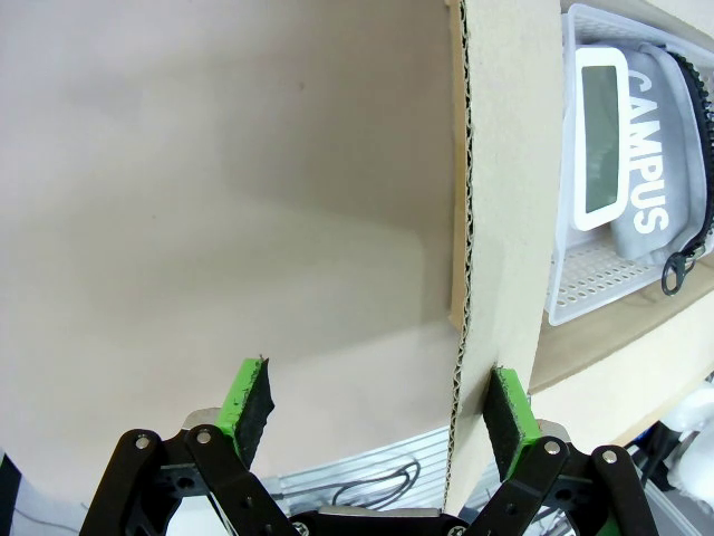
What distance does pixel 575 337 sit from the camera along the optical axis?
0.285 m

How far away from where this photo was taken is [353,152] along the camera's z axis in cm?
24.9

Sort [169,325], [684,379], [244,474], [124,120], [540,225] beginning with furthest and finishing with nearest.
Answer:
[684,379] → [169,325] → [124,120] → [540,225] → [244,474]

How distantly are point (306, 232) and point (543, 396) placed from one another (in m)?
0.197

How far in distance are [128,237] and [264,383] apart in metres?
0.151

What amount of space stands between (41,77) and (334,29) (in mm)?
179

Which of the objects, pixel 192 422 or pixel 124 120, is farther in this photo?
pixel 124 120

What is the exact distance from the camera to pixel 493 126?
0.347 ft

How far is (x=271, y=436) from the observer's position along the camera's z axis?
334 mm

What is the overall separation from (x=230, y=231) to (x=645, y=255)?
13.56 inches

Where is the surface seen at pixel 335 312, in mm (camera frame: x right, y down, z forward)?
(-16, 28, 298)

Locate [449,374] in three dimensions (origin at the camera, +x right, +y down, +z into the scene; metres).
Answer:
(0.087, 0.096, 0.372)

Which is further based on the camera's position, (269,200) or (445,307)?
(445,307)

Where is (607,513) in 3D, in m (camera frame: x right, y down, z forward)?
(0.065, 0.062, 0.077)

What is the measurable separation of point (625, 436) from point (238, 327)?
0.370 metres

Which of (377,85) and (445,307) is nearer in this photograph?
(377,85)

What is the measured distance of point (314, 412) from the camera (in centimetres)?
33.6

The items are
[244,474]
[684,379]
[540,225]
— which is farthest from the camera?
[684,379]

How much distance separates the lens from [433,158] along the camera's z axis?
10.55 inches

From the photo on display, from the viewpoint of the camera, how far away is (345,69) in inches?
8.80

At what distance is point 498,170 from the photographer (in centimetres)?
11.2

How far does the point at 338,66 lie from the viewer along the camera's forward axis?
222 mm

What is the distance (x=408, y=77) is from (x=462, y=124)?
0.048m
